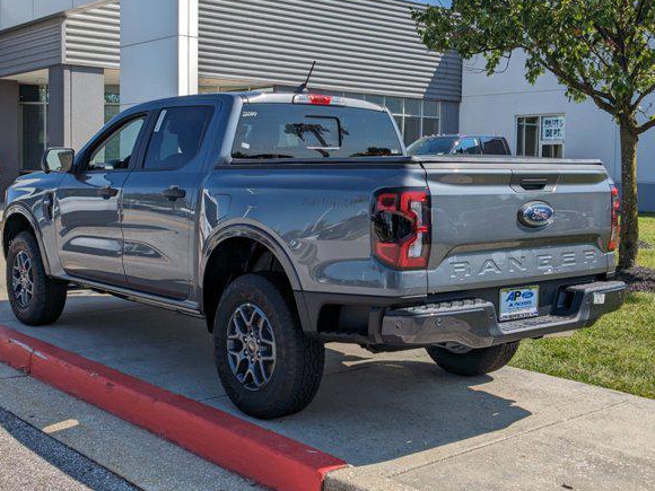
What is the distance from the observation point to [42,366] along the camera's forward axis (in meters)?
6.11

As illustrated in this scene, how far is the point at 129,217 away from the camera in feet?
20.2

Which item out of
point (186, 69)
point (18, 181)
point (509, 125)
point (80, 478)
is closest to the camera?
point (80, 478)

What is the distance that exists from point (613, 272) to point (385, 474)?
7.09ft

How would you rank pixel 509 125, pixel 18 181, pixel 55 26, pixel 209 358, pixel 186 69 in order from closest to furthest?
pixel 209 358, pixel 18 181, pixel 186 69, pixel 55 26, pixel 509 125

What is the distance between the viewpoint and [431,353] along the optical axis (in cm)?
606

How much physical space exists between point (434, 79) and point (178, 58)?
13.5 m

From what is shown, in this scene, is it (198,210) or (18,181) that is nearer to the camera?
(198,210)

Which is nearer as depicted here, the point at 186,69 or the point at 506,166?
the point at 506,166

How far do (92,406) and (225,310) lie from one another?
3.78 feet

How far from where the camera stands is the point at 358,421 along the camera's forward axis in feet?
16.5

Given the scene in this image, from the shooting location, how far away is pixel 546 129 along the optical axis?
94.5 ft

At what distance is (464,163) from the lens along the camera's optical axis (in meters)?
4.50

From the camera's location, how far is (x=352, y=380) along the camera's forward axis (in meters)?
5.91

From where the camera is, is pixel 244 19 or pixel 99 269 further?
pixel 244 19

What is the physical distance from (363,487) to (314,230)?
4.53 ft

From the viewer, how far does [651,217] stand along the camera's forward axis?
879 inches

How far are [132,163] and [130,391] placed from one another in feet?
6.09

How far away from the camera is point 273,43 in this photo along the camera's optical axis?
23281 millimetres

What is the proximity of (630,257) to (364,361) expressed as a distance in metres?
5.43

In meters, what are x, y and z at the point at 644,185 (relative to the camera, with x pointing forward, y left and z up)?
(25.58, -9.35, 1.77)

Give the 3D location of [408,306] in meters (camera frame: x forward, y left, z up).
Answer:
(4.33, -0.40, -0.30)

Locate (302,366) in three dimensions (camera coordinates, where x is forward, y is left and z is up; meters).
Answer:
(4.73, 0.14, -0.66)
